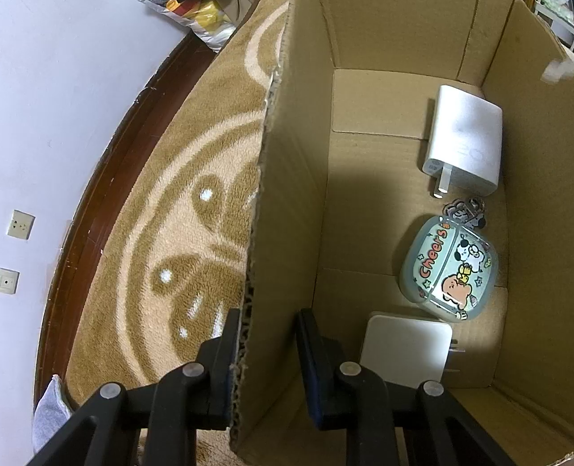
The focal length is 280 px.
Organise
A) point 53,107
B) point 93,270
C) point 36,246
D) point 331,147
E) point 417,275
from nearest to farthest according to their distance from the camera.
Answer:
point 417,275
point 331,147
point 53,107
point 36,246
point 93,270

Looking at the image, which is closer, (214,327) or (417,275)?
(417,275)

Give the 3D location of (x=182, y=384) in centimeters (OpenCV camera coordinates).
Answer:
(-2.9, 4.2, 6.4)

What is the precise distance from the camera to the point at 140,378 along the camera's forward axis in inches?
7.58

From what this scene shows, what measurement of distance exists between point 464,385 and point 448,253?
0.090 metres

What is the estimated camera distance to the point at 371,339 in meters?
0.135

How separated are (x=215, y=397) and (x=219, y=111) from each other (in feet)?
0.824

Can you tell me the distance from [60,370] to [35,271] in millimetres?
450

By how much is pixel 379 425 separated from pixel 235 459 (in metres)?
0.164

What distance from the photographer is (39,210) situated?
24.55 inches

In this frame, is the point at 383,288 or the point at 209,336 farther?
the point at 209,336

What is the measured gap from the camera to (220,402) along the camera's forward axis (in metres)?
0.064

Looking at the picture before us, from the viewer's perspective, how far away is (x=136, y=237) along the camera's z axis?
23.3 cm

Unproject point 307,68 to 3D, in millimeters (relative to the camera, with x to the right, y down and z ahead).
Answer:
(11, -78, 115)

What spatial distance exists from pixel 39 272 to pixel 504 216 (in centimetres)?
115.1

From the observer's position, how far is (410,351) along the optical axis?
12.7cm

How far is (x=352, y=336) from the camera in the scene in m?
0.155

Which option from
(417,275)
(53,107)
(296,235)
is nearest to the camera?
(296,235)

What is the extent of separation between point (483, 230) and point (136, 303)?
280 mm

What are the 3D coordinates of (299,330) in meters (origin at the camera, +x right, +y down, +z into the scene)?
(0.005, 0.038, 0.103)

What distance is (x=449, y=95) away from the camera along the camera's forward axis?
0.144 meters

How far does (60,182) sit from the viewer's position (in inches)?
26.53
